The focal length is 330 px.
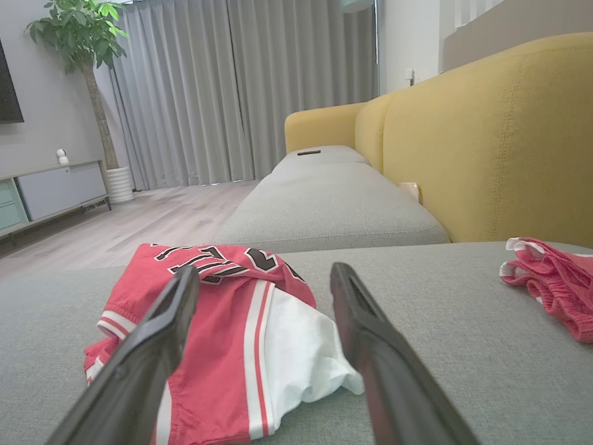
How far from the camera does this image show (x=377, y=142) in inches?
71.21

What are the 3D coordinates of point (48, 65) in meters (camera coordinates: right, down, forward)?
(-2.330, -1.494, 2.894)

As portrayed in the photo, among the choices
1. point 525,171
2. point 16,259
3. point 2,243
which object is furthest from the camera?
point 2,243

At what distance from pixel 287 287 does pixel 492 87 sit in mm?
583

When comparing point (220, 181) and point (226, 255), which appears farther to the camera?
point (220, 181)

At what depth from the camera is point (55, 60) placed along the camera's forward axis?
9.788 feet

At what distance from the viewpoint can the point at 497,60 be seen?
26.86 inches

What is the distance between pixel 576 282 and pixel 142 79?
445.7 cm

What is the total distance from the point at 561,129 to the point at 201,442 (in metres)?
0.706

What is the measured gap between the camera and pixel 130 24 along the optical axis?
3.684m

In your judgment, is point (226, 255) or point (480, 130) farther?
point (480, 130)

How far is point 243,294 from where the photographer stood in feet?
0.958

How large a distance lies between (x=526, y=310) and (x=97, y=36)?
12.632ft

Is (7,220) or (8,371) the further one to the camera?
(7,220)

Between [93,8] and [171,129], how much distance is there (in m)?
1.385

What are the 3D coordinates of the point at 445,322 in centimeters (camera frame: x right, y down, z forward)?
(14.3, 9.7, 32.3)

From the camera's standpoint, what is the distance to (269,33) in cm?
365.2

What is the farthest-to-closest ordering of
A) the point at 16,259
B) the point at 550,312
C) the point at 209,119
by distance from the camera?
the point at 209,119, the point at 16,259, the point at 550,312

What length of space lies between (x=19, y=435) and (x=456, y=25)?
2.119 metres

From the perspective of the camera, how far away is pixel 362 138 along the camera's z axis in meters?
2.328

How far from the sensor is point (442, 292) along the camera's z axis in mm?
378

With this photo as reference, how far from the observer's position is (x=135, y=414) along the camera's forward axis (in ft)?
0.191

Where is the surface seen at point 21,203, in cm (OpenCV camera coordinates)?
(-193.3, -14.5, 208.7)
